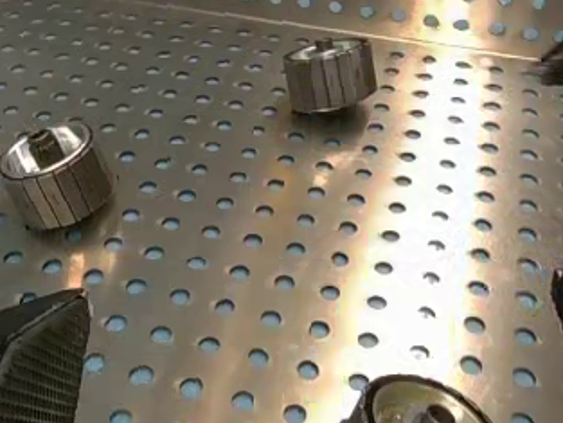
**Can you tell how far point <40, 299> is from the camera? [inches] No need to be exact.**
Maybe 4 inches.

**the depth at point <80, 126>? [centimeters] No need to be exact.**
Roughly 25 centimeters from the viewpoint.

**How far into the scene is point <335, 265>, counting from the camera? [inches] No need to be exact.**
Roughly 9 inches from the viewpoint.

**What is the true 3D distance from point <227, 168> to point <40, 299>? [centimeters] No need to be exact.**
The distance is about 18 centimeters.

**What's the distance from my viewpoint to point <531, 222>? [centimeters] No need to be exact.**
About 26 centimeters.

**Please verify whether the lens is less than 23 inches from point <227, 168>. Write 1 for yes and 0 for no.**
1

